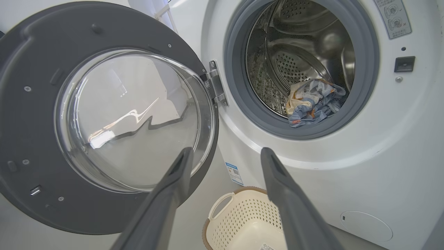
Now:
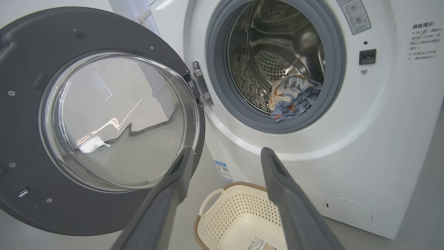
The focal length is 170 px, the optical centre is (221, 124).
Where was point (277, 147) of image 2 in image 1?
[292, 154]
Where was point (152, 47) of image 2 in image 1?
[169, 45]
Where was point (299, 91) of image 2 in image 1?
[320, 95]
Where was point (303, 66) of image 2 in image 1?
[323, 69]
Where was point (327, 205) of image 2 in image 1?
[344, 217]
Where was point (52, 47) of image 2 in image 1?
[70, 42]
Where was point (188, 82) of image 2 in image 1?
[204, 82]
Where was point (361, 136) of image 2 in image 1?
[390, 149]
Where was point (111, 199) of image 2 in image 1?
[122, 199]
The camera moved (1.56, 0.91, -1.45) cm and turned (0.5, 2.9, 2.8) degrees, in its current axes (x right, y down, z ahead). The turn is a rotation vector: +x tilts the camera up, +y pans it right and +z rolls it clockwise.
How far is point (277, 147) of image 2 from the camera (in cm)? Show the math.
Same point in image 1: (292, 154)
Lens distortion: small
Corrected for the turn = (292, 154) rotated by (-0.5, -2.9, -2.8) degrees = (284, 152)
Shift in x = 284 - 277 = 7 px, too small to triangulate
Depth ~ 45.6 cm
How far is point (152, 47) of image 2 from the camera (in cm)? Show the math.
Same point in image 1: (169, 45)
Lens distortion: small
Corrected for the turn = (169, 45) rotated by (-0.5, -2.9, -2.8) degrees = (156, 48)
Shift in x = 156 - 152 = 4 px, too small to triangulate
Depth ~ 38.4 cm
